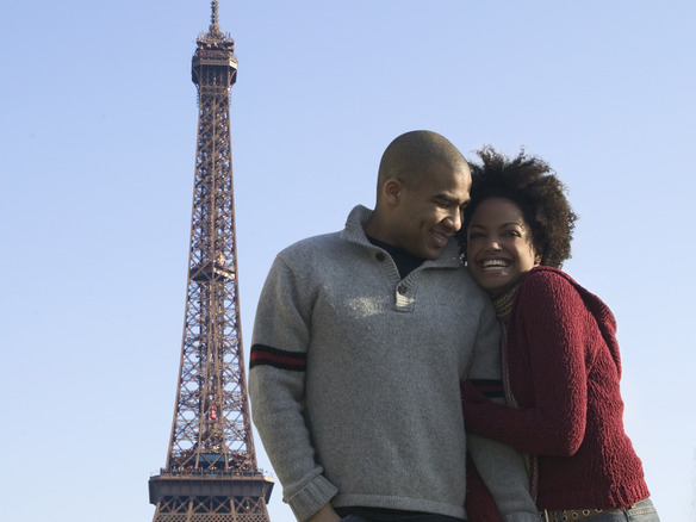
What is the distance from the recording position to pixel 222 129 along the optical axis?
65931 millimetres

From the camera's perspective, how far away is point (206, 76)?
6702cm

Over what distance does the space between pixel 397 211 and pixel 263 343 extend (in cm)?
78

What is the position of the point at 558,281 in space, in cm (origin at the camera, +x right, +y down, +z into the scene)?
(84, 8, 502)

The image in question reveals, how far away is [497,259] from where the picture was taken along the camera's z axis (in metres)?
5.35

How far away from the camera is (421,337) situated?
5069 millimetres

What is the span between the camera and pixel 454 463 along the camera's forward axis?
499 centimetres

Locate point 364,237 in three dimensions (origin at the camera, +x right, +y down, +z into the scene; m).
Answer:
(0.07, -0.10, 5.30)

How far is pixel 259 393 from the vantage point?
506cm

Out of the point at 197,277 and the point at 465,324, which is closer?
the point at 465,324

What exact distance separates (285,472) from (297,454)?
0.29 ft

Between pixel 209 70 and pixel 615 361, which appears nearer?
pixel 615 361

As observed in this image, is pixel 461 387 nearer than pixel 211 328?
Yes

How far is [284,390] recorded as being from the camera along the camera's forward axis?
5.05 m

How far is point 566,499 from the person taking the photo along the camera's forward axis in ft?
15.9

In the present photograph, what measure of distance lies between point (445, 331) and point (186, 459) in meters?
55.8

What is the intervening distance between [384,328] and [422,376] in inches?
9.6

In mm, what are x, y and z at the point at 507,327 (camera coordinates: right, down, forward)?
(658, 274, 5208)

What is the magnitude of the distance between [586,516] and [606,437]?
310 millimetres

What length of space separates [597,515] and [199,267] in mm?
58552

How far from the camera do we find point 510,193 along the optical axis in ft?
18.2
